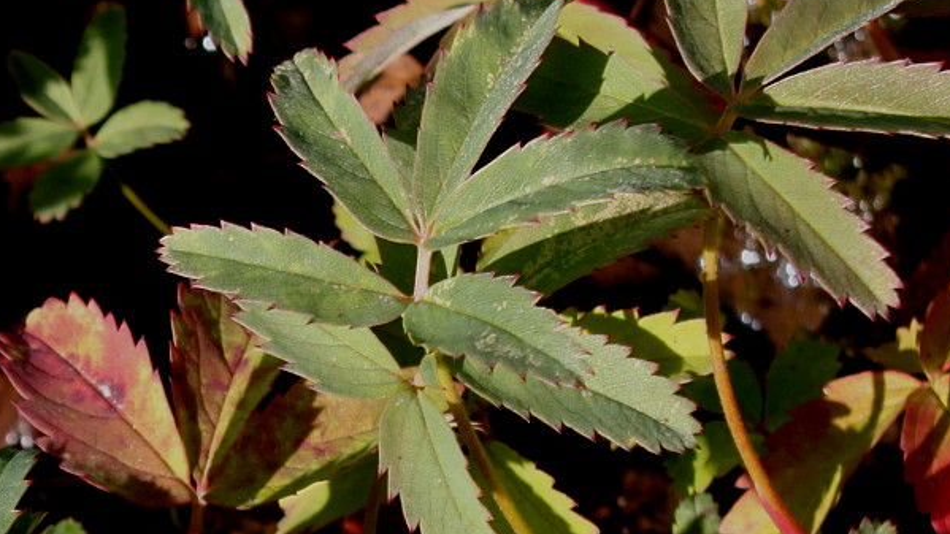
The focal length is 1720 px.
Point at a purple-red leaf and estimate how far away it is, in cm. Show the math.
Pixel: (97, 401)
Endpoints: (30, 314), (175, 503)
Size in pixels = sqrt((175 - 30)^2 + (503 - 314)^2) = 238 px
Actual size: about 3.9 cm
Distance = focal length * actual size / size in pixels = 1720 * 3.9 / 238 = 28.2 cm
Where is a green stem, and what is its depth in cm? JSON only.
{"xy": [738, 422], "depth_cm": 26.9}
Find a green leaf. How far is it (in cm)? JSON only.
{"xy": [911, 106], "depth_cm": 24.9}
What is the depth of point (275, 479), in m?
0.280
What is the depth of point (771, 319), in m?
0.325
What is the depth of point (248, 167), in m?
0.338
